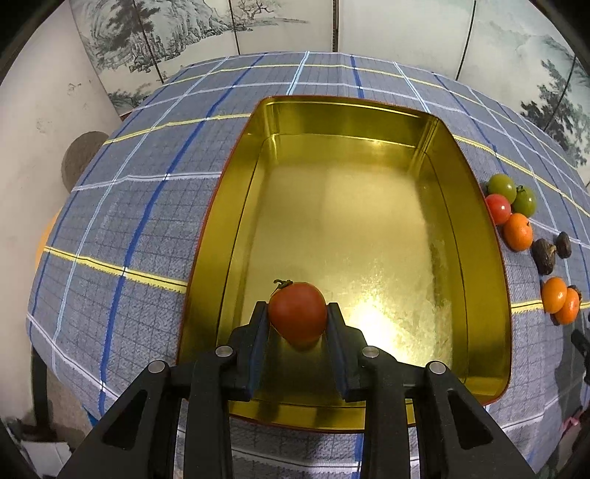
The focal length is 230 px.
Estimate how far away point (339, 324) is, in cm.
9.7
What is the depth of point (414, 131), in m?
0.18
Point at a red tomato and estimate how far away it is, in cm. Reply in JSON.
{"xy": [298, 313], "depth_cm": 10.5}
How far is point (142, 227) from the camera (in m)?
0.18
